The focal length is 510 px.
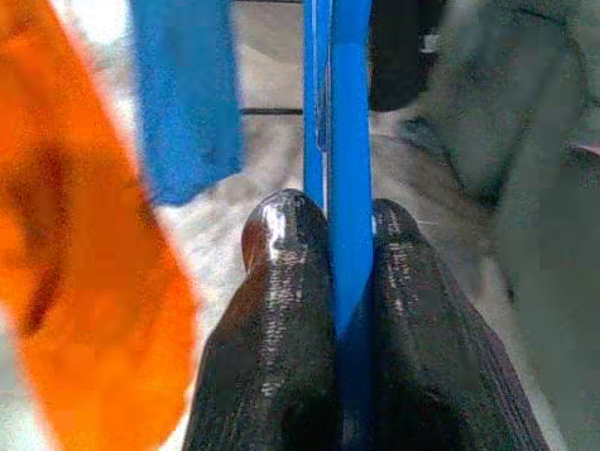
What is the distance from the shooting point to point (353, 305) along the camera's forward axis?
71 millimetres

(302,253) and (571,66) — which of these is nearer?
(302,253)

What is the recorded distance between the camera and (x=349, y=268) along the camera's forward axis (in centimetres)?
7.3

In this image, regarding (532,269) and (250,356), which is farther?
(532,269)

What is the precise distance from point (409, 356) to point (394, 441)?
0.034ft

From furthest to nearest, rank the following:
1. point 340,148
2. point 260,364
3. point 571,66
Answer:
point 571,66
point 340,148
point 260,364

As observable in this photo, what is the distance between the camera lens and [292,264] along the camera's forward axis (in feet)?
0.234

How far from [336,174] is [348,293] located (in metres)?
0.018

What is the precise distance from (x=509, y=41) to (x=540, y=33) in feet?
0.255

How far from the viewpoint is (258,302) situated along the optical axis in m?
0.066

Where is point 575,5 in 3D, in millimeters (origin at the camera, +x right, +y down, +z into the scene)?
(417, -333, 765)

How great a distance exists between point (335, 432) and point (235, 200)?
3.533 feet

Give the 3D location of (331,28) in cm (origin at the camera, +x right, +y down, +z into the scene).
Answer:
(0.5, -3.2, 8.1)

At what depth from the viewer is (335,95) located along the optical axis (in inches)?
3.15

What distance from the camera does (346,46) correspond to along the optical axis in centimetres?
8.1

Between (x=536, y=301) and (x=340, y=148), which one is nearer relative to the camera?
(x=340, y=148)

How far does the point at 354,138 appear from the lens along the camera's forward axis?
7.9 centimetres

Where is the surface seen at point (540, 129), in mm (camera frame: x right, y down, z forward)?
(395, -159, 843)

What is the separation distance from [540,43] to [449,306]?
3.003ft

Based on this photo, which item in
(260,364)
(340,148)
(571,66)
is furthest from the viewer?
(571,66)

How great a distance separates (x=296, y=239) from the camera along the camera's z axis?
0.251 feet

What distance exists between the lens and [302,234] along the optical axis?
0.077m

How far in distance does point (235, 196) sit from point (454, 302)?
3.553 ft
